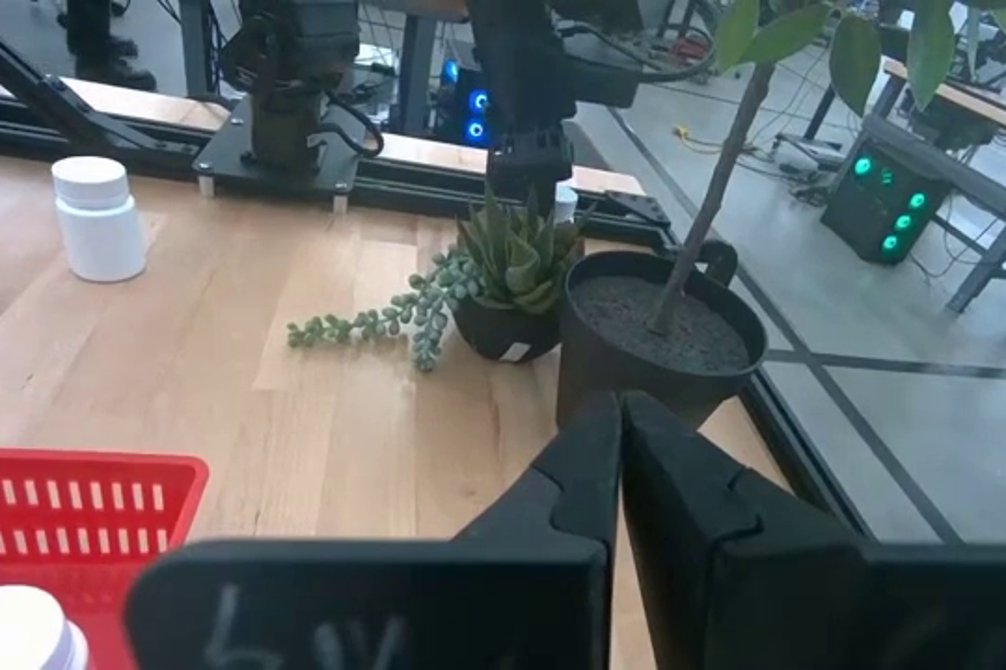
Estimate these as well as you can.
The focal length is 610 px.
Measured in 3D, the distance from the bottle located at (x=94, y=198) to the small trailing succulent located at (x=507, y=263) is 253 mm.
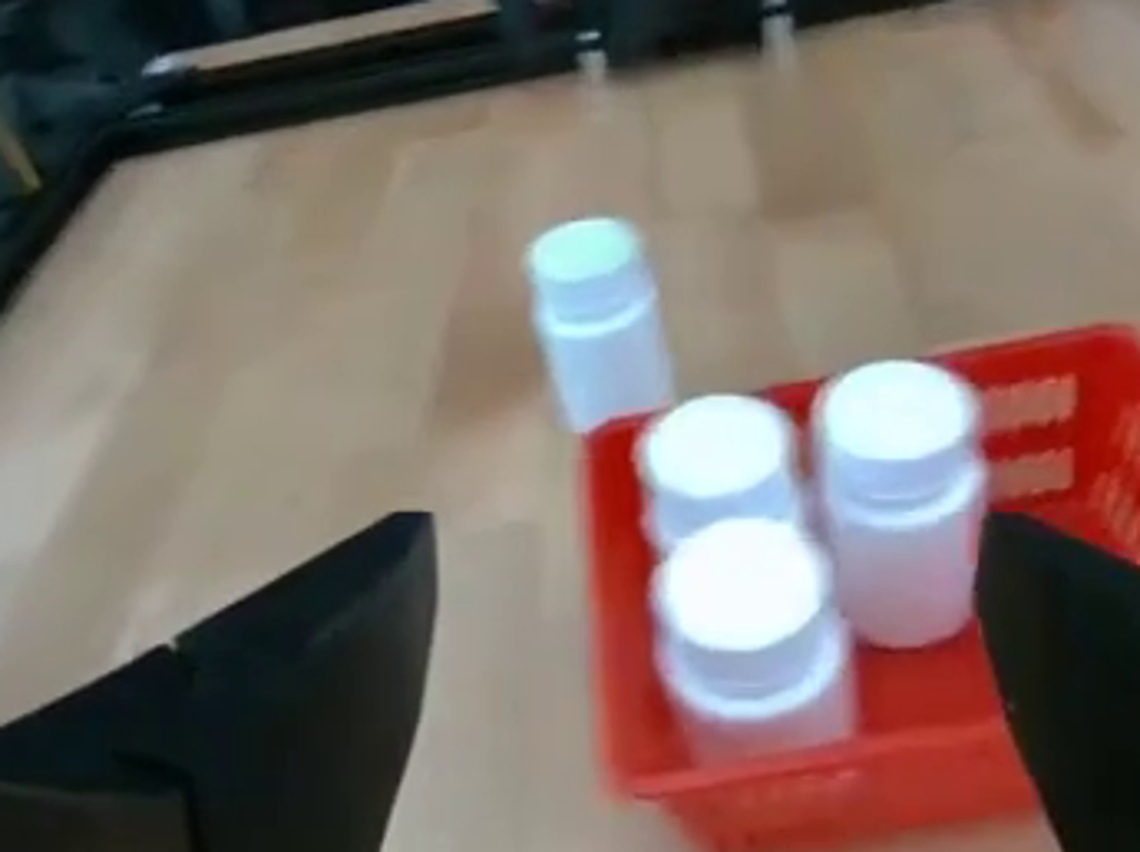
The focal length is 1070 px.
Measured in 3D, the distance from the white pill bottle located at (x=897, y=414) to the red basket located at (x=1111, y=463) is 78 mm.
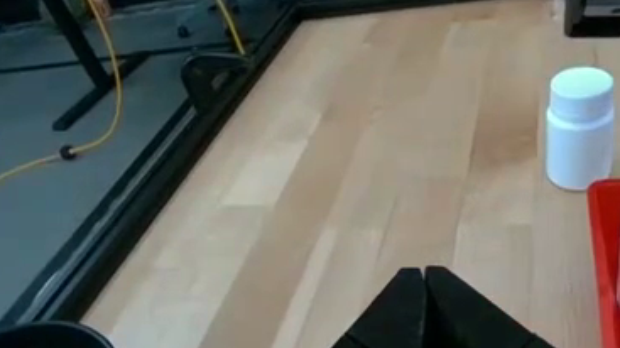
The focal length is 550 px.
Measured in 3D, the distance from the white pill bottle located at (x=581, y=85) to the dark pot located at (x=4, y=347) is 310 mm.
